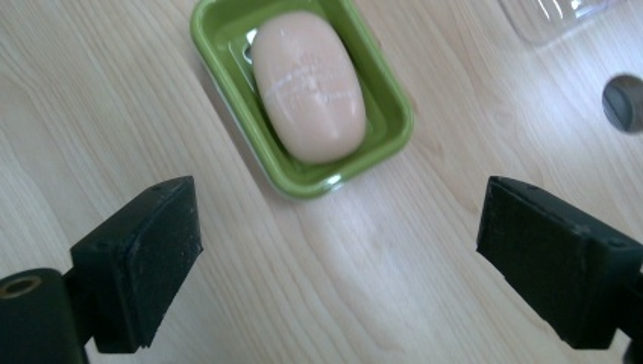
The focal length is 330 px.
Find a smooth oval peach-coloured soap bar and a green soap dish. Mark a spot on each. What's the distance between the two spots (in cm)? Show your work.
Smooth oval peach-coloured soap bar: pixel (304, 72), depth ≈ 18.5 cm
Green soap dish: pixel (226, 18), depth ≈ 20.1 cm
Offset across the image ≈ 6.1 cm
Depth offset = 20.1 − 18.5 = 1.6 cm
Distance = √(offset across the image² + depth offset²) = √(6.1² + 1.6²) = 6.3 cm
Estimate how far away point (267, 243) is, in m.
0.209
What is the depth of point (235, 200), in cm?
20.9
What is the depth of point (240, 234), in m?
0.208
